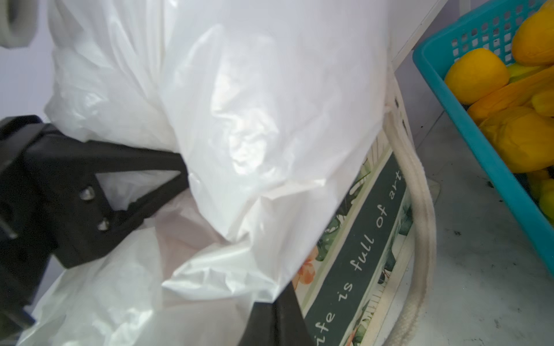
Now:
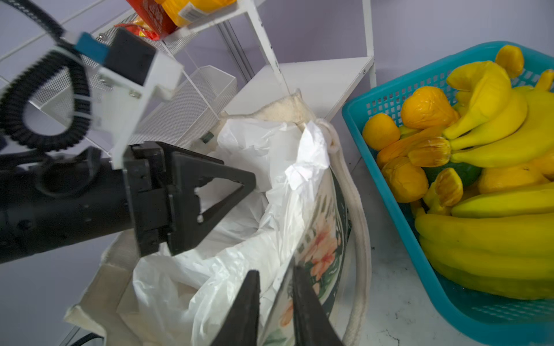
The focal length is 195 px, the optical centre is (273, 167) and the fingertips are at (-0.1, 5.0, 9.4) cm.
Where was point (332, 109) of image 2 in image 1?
[401, 50]
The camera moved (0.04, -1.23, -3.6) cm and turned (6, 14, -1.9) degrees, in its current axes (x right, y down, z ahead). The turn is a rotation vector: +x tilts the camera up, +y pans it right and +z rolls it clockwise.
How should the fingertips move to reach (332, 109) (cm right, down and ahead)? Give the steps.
Same point in image 1: (401, 50)
Lens distortion: small, but non-square pixels can throw off triangulation
Depth by eye ≈ 30.2 cm
Right of the camera ≈ 9.1 cm
Down from the camera ≈ -8.4 cm
Offset = (right, down, depth) − fingertips = (9.1, -8.4, 30.2) − (-0.1, 5.0, 9.4) = (9.2, -13.4, 20.8) cm
Is that point where the fingertips would close? no
